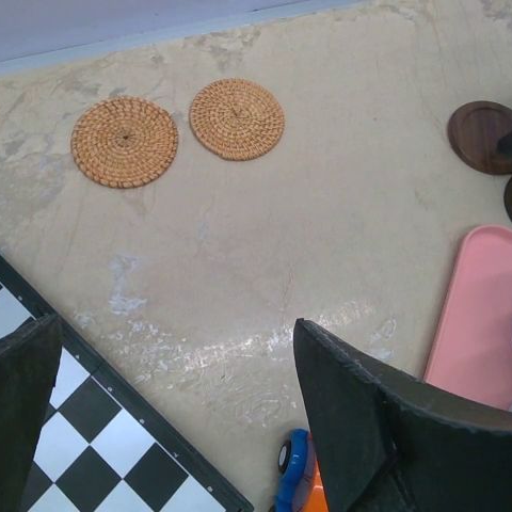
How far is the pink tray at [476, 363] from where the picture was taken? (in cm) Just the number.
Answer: 36.3
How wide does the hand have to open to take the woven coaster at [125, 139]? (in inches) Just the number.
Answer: 4.2
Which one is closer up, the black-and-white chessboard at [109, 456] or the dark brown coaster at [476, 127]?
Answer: black-and-white chessboard
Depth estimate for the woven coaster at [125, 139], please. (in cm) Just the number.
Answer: 42.0
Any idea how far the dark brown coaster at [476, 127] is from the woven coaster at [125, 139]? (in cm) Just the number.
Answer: 37.3
